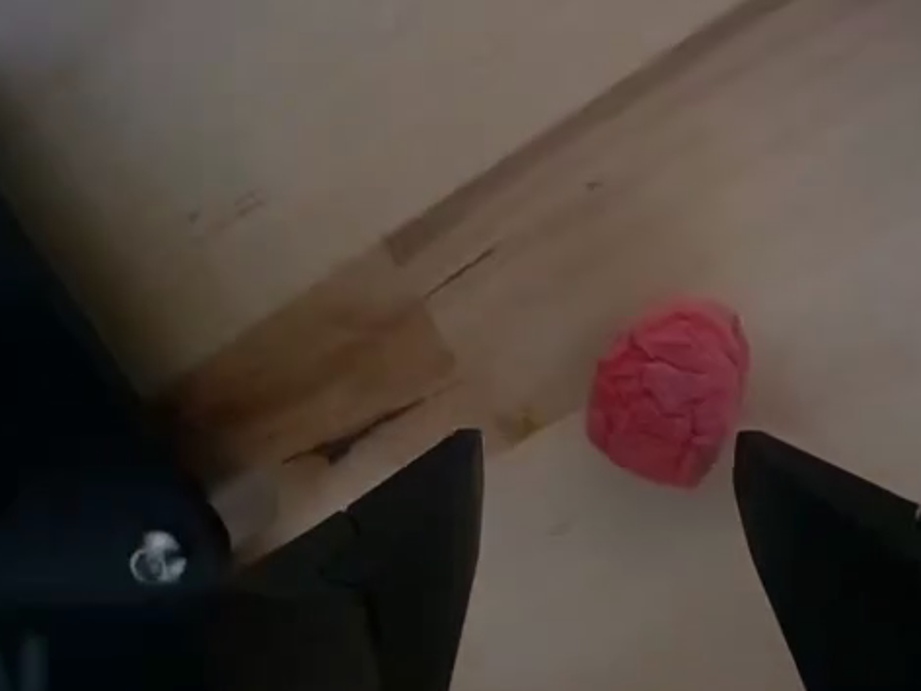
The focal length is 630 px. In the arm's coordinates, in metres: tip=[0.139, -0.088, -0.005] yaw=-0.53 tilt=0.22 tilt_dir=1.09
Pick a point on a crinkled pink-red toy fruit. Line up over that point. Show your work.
Crinkled pink-red toy fruit: at (666, 392)
Where the gripper would land: (609, 464)
Error right in the image ≈ 0.009 m
Error up in the image ≈ 0.012 m
Image right, in the arm's axes = (cos(yaw), sin(yaw)) = (cos(-0.53), sin(-0.53)) = (0.863, -0.506)
Image up, in the arm's axes = (-sin(yaw), cos(yaw)) = (0.506, 0.863)
Move = error right × image right + error up × image up = 0.009 × (0.863, -0.506) + 0.012 × (0.506, 0.863) = (0.014, 0.006) m
Goal = tip + move = (0.139, -0.088) + (0.014, 0.006) = (0.153, -0.082) m
Distance to move = √(0.014² + 0.006²) = 0.015 m
Lined up to begin with (within 0.02 m)? 0.015 < 0.02, so yes
